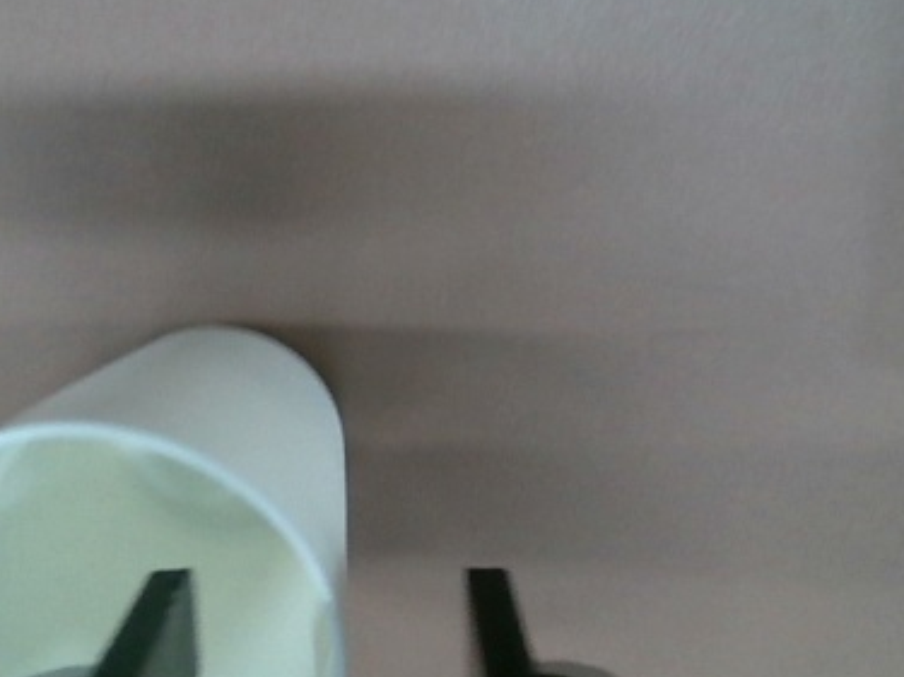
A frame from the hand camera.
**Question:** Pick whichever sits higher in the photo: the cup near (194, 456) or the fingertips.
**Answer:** the cup near (194, 456)

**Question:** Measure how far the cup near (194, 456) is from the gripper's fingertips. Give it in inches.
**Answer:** 1.8 inches

